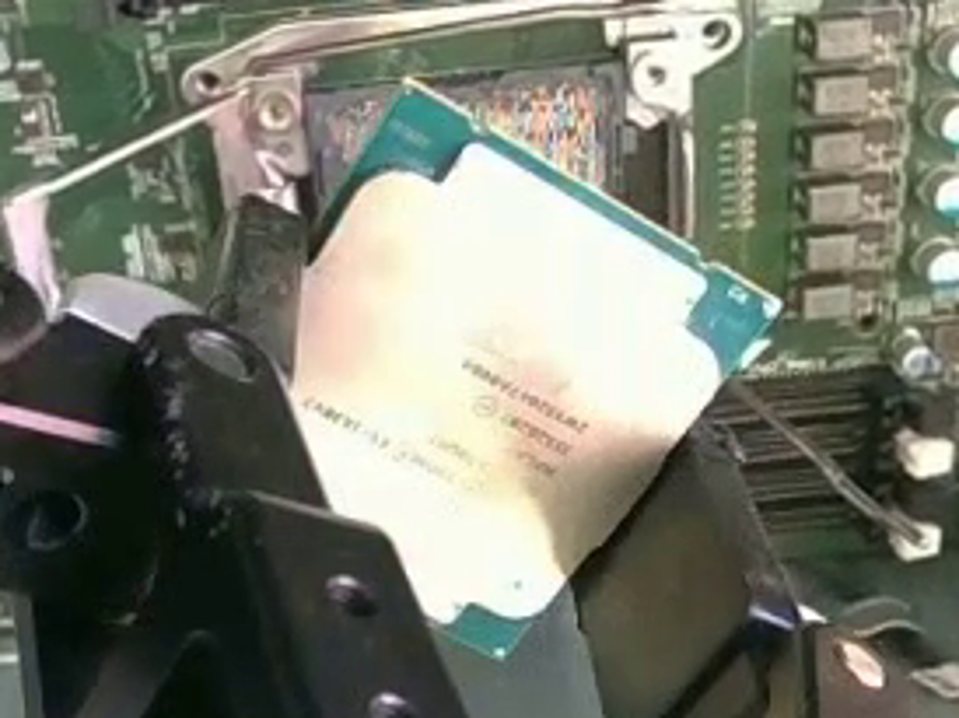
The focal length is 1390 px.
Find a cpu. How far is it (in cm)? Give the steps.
Position in the image: (519, 411)
Edge pixels: (307, 280), (649, 486)
Span in pixels = sqrt((649 - 307)^2 + (486 - 280)^2) = 399 px
Real span: about 4.2 cm
Distance = focal length * real span / span in pixels = 1390 * 4.2 / 399 = 14.6 cm
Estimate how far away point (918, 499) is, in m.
0.288
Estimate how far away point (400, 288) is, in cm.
13.7
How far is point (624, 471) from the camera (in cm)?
14.7
